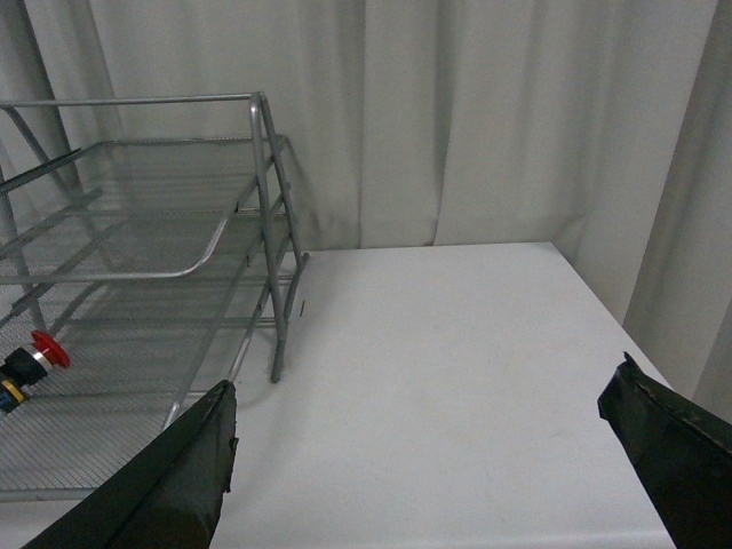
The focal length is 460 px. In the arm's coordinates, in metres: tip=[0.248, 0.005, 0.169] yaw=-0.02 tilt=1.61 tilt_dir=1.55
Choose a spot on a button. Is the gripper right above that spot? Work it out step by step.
Button: at (33, 360)
Going straight down, the gripper lands: below the image
Error right in the image: about -0.268 m
Error up in the image: about 0.200 m
Image right, in the arm's axes = (cos(yaw), sin(yaw)) = (cos(-0.02), sin(-0.02)) = (1.000, -0.020)
Image up, in the arm's axes = (-sin(yaw), cos(yaw)) = (0.020, 1.000)
Move = error right * image right + error up * image up = -0.268 * (1.000, -0.020) + 0.200 * (0.020, 1.000) = (-0.264, 0.205) m
Goal = tip + move = (0.248, 0.005) + (-0.264, 0.205) = (-0.016, 0.210) m
Distance to move = sqrt((-0.264)^2 + 0.205^2) = 0.334 m
Lined up (within 0.02 m)? 0.334 >= 0.02, so no
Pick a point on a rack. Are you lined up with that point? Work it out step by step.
Rack: at (265, 229)
Going straight down, the gripper lands: below the image
Error right in the image: about -0.119 m
Error up in the image: about 0.376 m
Image right, in the arm's axes = (cos(yaw), sin(yaw)) = (cos(-0.02), sin(-0.02)) = (1.000, -0.020)
Image up, in the arm's axes = (-sin(yaw), cos(yaw)) = (0.020, 1.000)
Move = error right * image right + error up * image up = -0.119 * (1.000, -0.020) + 0.376 * (0.020, 1.000) = (-0.111, 0.378) m
Goal = tip + move = (0.248, 0.005) + (-0.111, 0.378) = (0.137, 0.383) m
Distance to move = sqrt((-0.111)^2 + 0.378^2) = 0.394 m
Lined up (within 0.02 m)? 0.394 >= 0.02, so no
